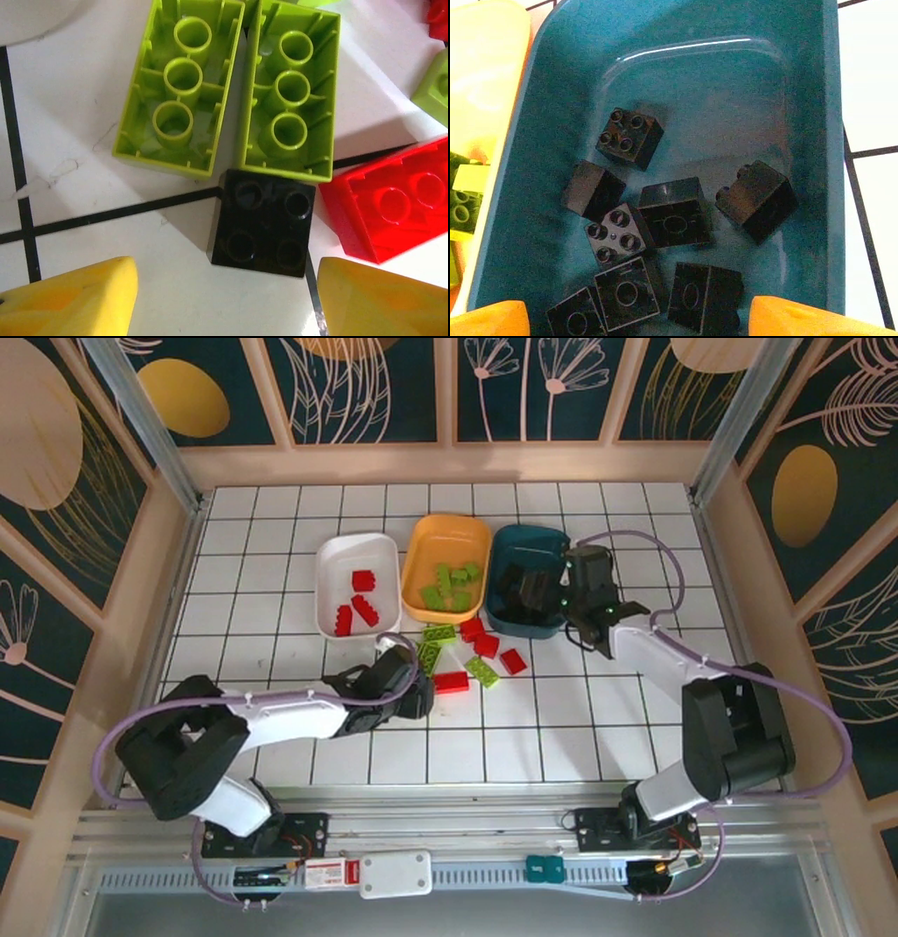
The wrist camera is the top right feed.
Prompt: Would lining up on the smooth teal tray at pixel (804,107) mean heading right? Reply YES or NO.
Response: YES.

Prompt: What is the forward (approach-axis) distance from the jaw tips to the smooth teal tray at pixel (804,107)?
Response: Around 119 mm.

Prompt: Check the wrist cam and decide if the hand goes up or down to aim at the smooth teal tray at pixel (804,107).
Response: Up.

